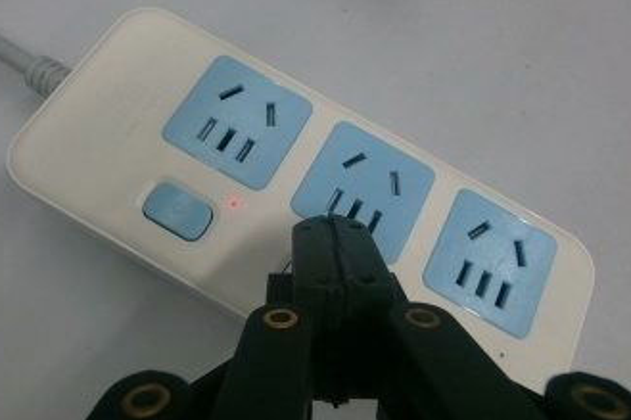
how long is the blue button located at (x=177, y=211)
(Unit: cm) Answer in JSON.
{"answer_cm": 1.8}
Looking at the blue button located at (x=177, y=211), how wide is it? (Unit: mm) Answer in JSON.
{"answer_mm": 12}
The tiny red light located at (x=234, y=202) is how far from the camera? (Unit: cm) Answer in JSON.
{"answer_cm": 11.7}
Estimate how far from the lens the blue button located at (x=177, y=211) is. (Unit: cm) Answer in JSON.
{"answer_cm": 11.4}
